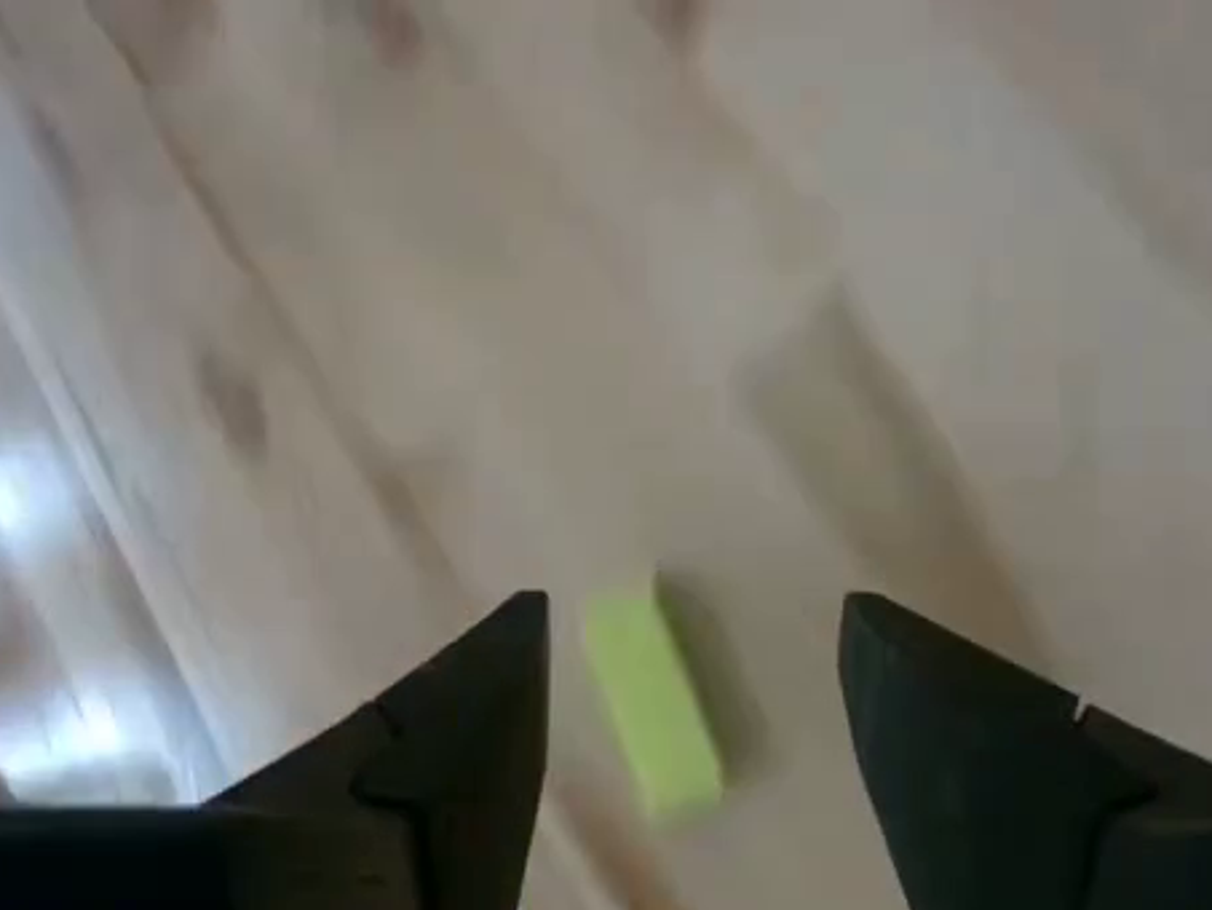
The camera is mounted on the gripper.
The physical length of the yellow-green eraser comes to roughly five centimetres.
The distance from the camera to the yellow-green eraser is twenty centimetres.
